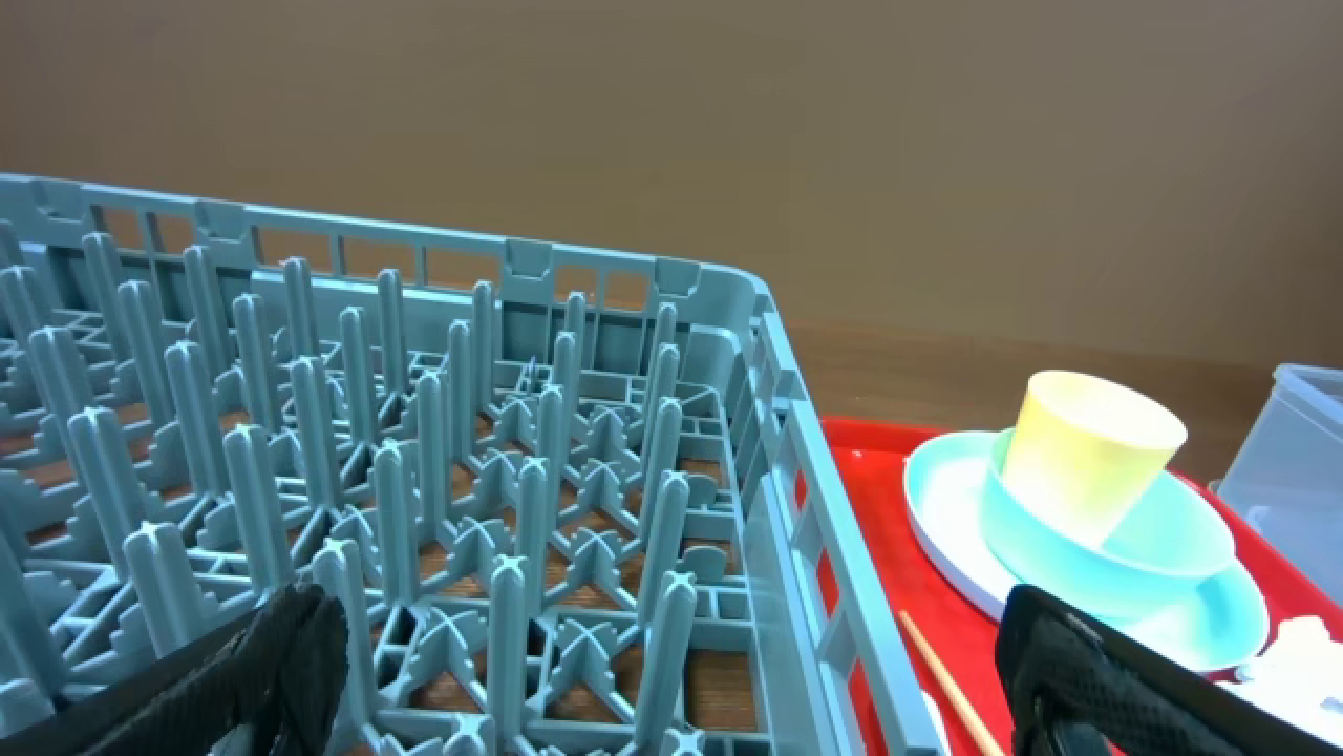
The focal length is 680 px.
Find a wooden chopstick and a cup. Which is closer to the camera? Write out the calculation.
Wooden chopstick: at (972, 723), depth ≈ 28.2 cm
Cup: at (1098, 439), depth ≈ 33.0 cm
Comparison: 28.2 < 33.0
Closer to the camera: wooden chopstick
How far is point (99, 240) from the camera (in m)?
0.409
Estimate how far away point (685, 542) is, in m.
0.356
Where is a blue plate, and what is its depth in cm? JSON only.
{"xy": [1209, 631], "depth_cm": 32.7}
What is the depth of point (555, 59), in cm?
52.3
